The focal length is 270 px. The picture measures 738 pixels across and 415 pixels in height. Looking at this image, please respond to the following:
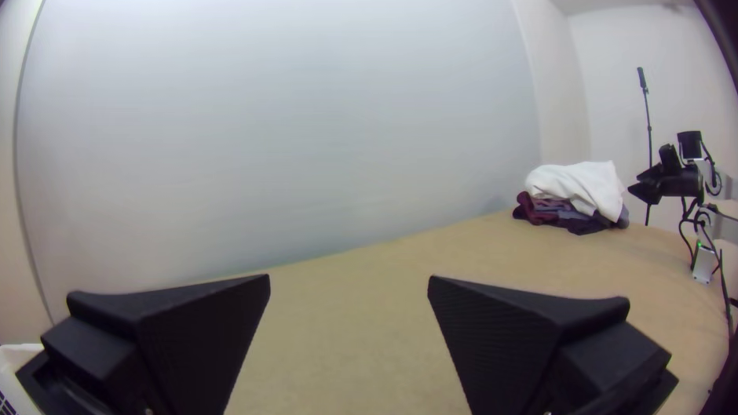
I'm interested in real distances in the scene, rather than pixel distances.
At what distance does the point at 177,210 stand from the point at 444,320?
0.558 meters

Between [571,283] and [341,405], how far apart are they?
362 millimetres

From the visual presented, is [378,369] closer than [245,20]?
Yes

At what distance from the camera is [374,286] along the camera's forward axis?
387 mm

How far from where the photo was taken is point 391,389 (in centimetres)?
19.9

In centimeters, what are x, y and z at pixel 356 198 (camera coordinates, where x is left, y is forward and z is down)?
(3.1, 64.8, -2.3)

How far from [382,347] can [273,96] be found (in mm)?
515

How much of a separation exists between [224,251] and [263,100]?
33.5 cm

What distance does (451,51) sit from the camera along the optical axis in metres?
0.731

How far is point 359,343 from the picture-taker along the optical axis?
0.874ft

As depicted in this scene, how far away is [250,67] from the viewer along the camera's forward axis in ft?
1.587

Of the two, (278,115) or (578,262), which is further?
(278,115)

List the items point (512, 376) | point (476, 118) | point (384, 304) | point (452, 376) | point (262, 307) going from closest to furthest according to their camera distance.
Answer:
1. point (512, 376)
2. point (262, 307)
3. point (452, 376)
4. point (384, 304)
5. point (476, 118)

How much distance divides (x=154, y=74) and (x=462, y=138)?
2.777ft

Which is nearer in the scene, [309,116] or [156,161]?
[156,161]

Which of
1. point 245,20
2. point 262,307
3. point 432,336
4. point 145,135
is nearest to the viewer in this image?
point 262,307

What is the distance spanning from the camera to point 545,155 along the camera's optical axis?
3.548 feet

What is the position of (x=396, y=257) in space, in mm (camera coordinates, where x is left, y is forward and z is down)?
(-49, 482, 90)

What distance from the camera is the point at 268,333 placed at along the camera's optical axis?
0.917ft

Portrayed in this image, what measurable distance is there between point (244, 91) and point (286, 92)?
91 millimetres

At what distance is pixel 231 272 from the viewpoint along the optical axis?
527mm

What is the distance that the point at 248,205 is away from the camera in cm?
53.1

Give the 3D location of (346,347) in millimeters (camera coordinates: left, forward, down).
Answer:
(22, 260, 148)
